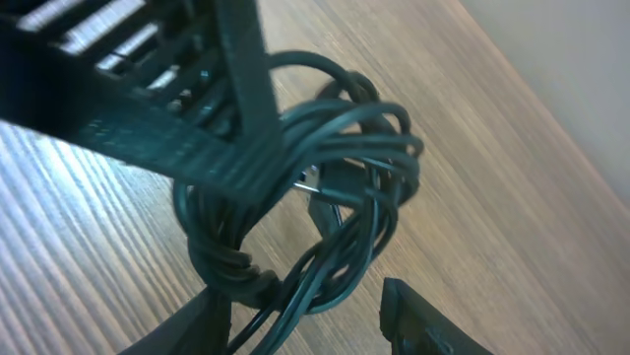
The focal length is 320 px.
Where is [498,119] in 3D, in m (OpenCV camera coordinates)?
(0.238, -0.072, 0.404)

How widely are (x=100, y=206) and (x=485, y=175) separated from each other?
1.218ft

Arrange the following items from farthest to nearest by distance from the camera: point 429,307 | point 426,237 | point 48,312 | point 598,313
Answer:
point 598,313
point 426,237
point 48,312
point 429,307

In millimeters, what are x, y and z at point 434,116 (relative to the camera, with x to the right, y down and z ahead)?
(140, -68, 362)

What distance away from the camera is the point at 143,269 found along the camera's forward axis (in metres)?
0.211

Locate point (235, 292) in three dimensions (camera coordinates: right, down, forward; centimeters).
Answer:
(-2.2, 3.3, 9.0)

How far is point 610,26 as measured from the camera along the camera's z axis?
14.73 inches

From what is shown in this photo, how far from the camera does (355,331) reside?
248 millimetres

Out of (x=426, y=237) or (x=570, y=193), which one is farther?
(x=570, y=193)

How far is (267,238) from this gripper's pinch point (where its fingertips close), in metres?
0.157

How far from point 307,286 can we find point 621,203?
1.803 feet

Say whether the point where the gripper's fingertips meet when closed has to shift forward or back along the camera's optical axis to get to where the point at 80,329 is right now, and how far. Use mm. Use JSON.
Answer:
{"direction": "forward", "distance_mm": 94}

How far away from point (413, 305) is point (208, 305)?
0.157ft

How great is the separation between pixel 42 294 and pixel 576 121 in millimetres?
608

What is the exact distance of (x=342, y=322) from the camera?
24.6cm

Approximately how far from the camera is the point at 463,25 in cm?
44.8

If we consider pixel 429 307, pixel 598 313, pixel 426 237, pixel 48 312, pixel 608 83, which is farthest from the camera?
pixel 608 83

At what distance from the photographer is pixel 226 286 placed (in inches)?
3.44

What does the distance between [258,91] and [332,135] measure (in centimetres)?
2.6

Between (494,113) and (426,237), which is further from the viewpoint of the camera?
(494,113)

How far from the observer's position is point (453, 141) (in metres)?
0.360

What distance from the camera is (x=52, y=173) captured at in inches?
8.29

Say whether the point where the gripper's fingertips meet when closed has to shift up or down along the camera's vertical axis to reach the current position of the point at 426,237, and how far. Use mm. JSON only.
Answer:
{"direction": "down", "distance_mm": 22}

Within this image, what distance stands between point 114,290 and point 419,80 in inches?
14.08

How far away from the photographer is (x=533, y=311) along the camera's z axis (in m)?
0.319

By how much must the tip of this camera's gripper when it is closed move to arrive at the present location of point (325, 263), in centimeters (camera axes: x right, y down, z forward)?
(0.4, -0.8, 0.3)

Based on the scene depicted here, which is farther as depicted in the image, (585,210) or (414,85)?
(585,210)
